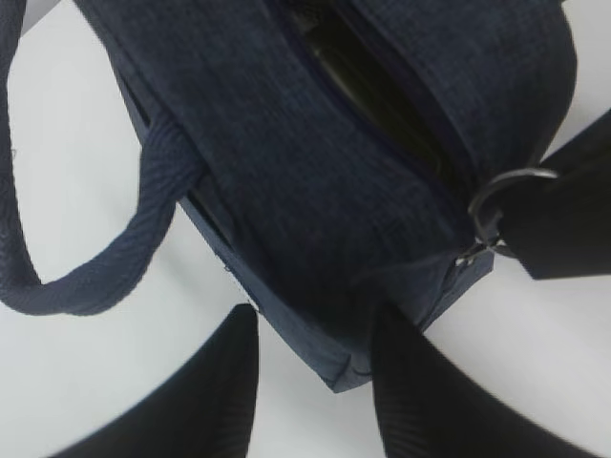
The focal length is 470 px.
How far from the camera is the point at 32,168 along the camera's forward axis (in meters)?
0.349

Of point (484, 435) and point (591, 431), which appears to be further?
point (591, 431)

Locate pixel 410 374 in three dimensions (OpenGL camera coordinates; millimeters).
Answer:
(19, -29, -86)

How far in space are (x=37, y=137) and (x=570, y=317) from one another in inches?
15.05

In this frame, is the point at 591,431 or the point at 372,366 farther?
the point at 591,431

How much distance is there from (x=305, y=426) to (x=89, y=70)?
31.5 centimetres

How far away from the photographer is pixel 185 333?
0.949ft

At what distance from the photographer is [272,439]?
0.260 m

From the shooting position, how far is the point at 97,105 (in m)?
0.365

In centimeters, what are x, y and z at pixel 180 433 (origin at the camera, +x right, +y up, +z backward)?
(-1.8, -3.0, -6.6)

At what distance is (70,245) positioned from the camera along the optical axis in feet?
1.054

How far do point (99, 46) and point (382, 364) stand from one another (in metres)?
0.381

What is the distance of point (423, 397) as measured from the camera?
3.09 inches

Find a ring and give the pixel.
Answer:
[497, 199]

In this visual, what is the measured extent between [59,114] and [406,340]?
1.175 ft

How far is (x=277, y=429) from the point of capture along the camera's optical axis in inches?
10.31

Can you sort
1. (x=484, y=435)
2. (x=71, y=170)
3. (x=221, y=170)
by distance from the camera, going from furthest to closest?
(x=71, y=170) → (x=221, y=170) → (x=484, y=435)

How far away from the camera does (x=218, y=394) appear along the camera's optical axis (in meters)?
0.077
